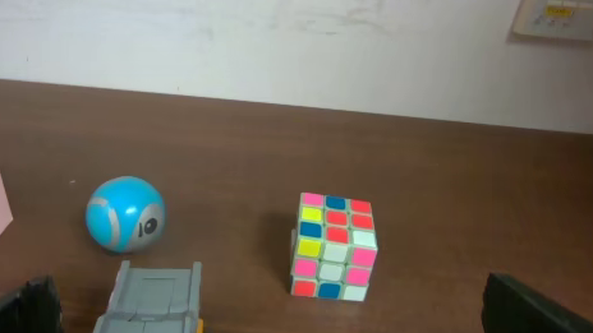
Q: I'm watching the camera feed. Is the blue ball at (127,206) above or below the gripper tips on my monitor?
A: Above.
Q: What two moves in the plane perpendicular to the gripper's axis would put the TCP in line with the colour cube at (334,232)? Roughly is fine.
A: 5 centimeters to the right / 11 centimeters down.
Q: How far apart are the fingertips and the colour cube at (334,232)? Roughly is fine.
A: Roughly 21 centimeters.
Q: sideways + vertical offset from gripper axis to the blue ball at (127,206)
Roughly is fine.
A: 10 centimeters to the left / 10 centimeters down.
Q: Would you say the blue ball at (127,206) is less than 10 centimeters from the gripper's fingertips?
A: No.
